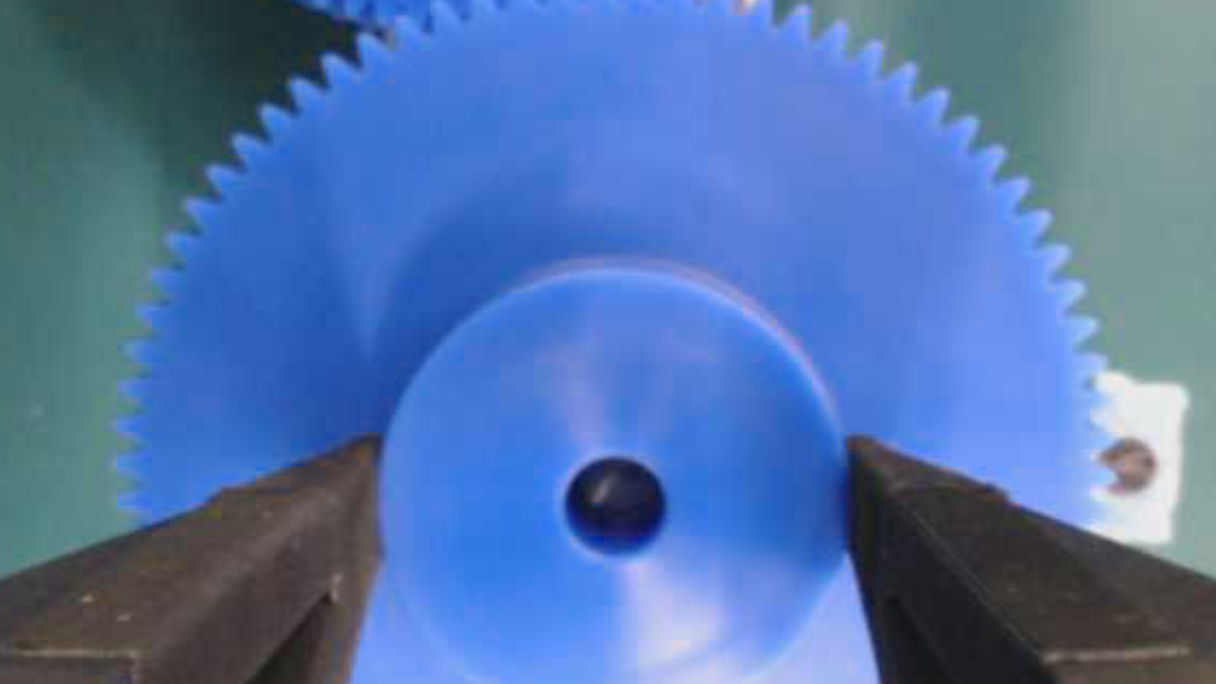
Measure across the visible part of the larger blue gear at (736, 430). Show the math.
Actual size ~ 11.6 cm
Edge pixels: (133, 434), (1090, 428)
Apparent size = sqrt((1090 - 133)**2 + (434 - 428)**2) = 957 px
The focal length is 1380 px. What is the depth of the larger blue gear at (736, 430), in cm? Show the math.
Distance = focal length * actual size / apparent size = 1380 * 11.6 / 957 = 16.7 cm
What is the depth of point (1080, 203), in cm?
24.9
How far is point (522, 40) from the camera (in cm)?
15.4
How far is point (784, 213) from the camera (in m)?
0.160
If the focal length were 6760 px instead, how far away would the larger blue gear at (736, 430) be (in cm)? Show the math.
Distance = focal length * actual size / apparent size = 6760 * 11.6 / 957 = 81.9 cm
